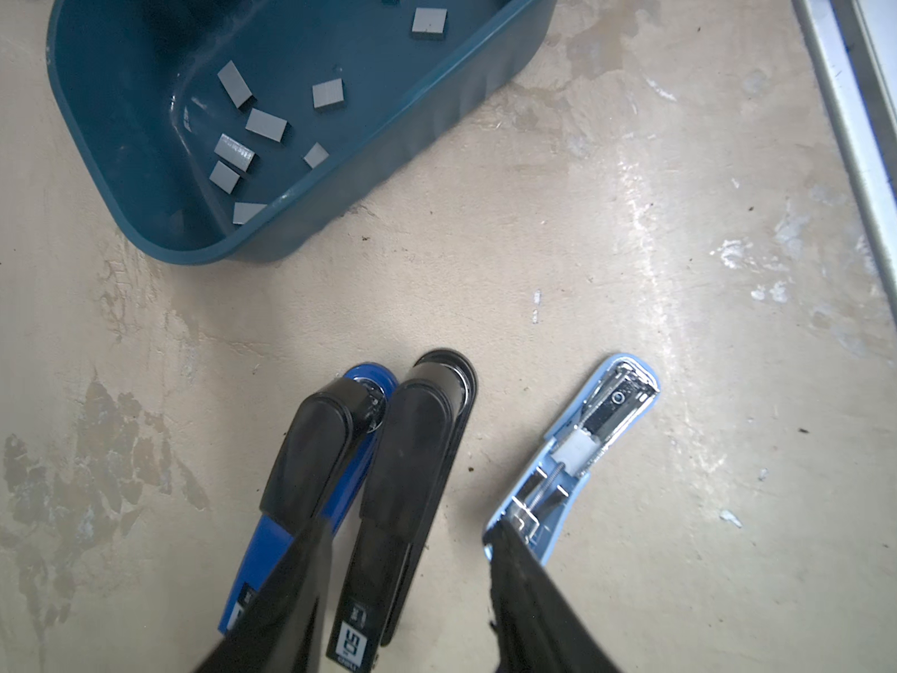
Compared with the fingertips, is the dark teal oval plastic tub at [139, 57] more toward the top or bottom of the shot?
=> Top.
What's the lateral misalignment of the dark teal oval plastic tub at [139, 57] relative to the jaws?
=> Left by 6.0 in.
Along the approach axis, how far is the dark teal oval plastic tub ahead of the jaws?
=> About 7.9 in.
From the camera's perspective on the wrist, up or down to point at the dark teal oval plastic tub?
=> Up.
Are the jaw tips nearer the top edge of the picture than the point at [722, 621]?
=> Yes.
